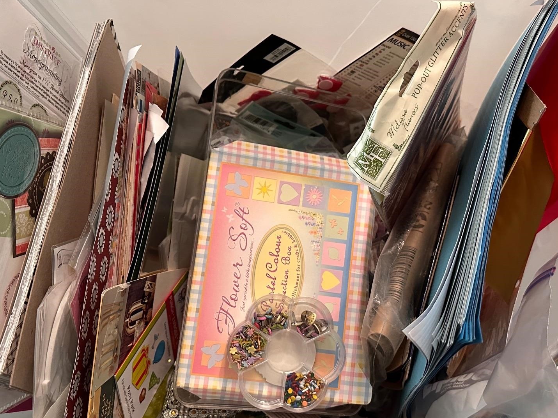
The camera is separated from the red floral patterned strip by 0.42m.
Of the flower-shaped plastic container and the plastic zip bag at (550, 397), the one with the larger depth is the flower-shaped plastic container.
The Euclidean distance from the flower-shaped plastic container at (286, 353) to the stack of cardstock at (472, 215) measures 0.18m.
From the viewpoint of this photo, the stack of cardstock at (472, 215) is 0.36m away.
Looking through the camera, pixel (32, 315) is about 0.39m away.
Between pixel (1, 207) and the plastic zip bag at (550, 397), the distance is 0.37m.
